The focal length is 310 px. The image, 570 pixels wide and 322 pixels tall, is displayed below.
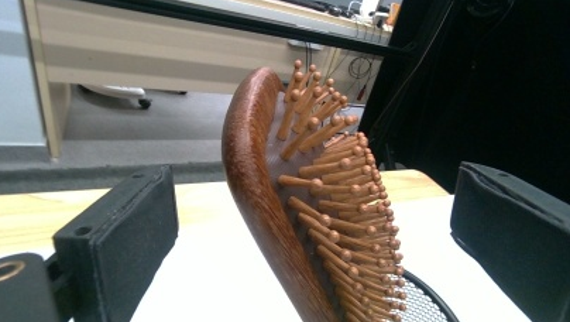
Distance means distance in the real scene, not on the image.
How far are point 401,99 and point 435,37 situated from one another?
267 mm

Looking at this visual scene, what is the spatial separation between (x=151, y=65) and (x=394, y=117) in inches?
40.90

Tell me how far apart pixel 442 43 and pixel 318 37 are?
0.53 metres

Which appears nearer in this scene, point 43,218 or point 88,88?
point 43,218

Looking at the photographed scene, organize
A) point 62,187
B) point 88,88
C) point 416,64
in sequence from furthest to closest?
1. point 88,88
2. point 416,64
3. point 62,187

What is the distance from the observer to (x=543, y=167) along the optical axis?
1063 mm

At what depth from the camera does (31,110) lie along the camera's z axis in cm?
108.3

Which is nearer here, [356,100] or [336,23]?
[336,23]

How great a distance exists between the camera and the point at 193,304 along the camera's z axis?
0.815 feet

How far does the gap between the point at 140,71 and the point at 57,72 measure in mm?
275

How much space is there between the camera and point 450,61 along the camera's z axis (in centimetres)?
126.6

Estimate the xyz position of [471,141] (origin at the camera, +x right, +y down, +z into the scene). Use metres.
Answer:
(0.795, -0.081, 1.299)

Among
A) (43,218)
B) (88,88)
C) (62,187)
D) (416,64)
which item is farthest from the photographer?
(88,88)

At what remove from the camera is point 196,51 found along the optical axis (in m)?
1.23

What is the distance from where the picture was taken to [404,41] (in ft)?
4.09

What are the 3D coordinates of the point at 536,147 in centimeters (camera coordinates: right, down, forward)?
(89.3, -4.8, 108.1)

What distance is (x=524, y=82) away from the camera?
1102 mm

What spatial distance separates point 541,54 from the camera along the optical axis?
3.428 feet

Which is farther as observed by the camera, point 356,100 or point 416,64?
point 356,100

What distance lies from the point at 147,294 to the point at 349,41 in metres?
1.09

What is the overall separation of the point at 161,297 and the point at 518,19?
1.42 m

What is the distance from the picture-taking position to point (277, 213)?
0.261ft

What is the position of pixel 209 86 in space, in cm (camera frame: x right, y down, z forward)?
(-33.5, -32.9, 135.0)
